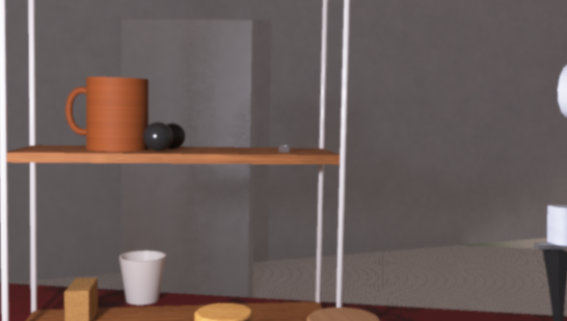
measured distance the box seen at (81, 302) to the ball seen at (158, 136): 11.0 inches.
the ball seen at (158, 136) observed depth: 36.5 inches.
the spot at (342, 202) → the cup seen at (142, 275) length: 15.7 inches.
the box seen at (81, 302) depth (from camera): 38.2 inches.
depth reading for the cup seen at (142, 275): 43.9 inches.
